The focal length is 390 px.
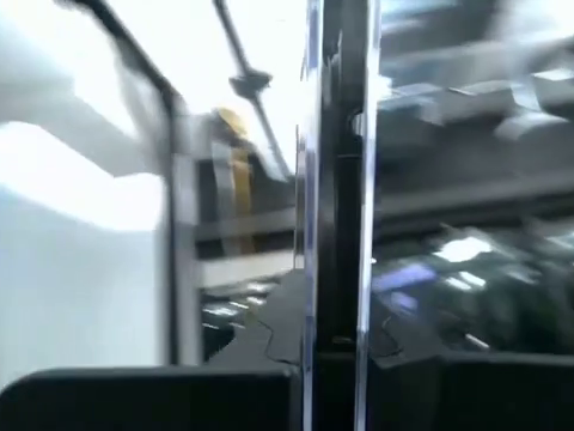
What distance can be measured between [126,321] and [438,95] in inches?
107.64

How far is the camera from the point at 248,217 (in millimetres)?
3664

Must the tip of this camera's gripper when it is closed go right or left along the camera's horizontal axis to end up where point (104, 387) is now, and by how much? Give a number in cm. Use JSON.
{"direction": "left", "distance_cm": 2.2}

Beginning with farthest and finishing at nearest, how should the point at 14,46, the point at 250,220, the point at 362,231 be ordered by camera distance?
the point at 250,220 → the point at 14,46 → the point at 362,231

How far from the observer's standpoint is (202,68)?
2109 millimetres

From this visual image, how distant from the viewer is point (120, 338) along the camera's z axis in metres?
2.613

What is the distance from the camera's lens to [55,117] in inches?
101.78

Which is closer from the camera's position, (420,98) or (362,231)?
(362,231)

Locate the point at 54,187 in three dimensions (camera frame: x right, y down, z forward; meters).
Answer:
(-1.612, -0.195, 2.589)

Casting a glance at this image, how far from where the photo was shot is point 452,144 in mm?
2987

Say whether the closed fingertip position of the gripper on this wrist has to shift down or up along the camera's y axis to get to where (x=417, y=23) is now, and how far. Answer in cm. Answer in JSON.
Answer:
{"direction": "up", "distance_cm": 123.3}

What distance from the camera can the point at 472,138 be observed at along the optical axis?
2955 millimetres

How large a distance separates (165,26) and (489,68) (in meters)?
2.121

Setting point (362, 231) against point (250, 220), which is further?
point (250, 220)

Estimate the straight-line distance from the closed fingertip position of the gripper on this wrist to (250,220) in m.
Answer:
3.584

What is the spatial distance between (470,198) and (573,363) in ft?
11.268

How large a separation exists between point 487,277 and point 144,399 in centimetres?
329.1

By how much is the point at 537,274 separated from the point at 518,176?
2.487 feet

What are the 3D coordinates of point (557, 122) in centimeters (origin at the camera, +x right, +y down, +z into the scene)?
(194.1, -66.6, 283.4)

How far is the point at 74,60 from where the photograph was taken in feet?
7.645

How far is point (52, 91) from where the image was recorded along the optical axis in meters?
2.502

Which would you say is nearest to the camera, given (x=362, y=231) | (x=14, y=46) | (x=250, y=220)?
(x=362, y=231)

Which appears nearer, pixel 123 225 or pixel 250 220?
pixel 123 225

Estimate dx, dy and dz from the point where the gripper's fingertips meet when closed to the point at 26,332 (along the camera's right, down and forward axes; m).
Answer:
(-1.624, 0.706, 2.198)

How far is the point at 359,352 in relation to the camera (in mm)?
64

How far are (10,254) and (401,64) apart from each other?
112.85 inches

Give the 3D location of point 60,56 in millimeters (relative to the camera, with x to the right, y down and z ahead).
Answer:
(-1387, -969, 2286)
